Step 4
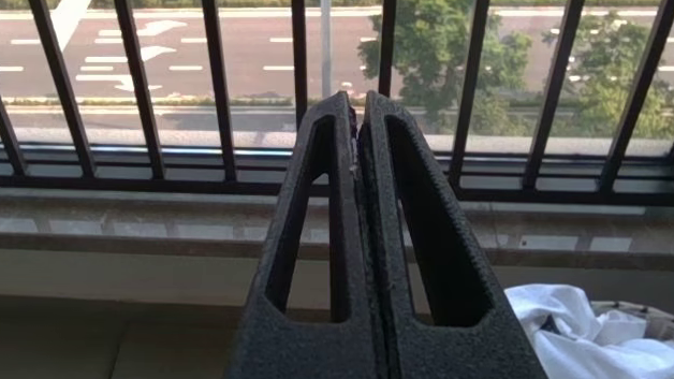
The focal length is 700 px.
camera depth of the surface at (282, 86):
114.4 cm
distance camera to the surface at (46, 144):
126.7 cm
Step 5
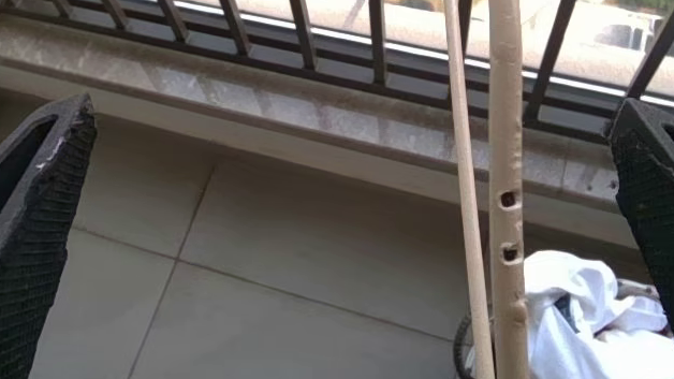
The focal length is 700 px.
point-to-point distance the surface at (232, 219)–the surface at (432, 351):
49.2 cm
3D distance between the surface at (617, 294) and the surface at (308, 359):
60.7 cm
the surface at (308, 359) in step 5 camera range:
140.1 cm
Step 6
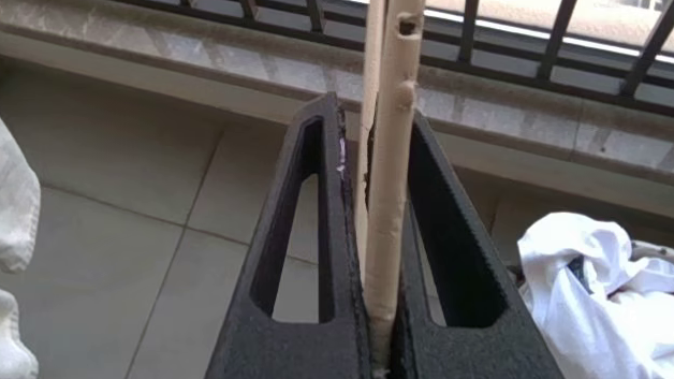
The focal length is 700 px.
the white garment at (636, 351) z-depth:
91.8 cm
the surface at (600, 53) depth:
113.7 cm
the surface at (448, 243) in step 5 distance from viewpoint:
145.2 cm
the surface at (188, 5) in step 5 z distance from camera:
126.6 cm
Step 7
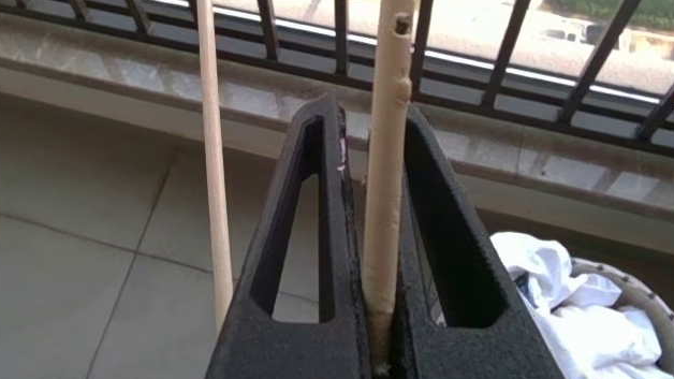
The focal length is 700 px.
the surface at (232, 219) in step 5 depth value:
150.7 cm
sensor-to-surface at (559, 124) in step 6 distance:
118.7 cm
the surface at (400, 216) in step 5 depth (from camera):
147.7 cm
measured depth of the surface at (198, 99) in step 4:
116.6 cm
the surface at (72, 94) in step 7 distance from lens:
145.3 cm
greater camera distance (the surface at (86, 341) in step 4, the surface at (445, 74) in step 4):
the surface at (86, 341) in step 4
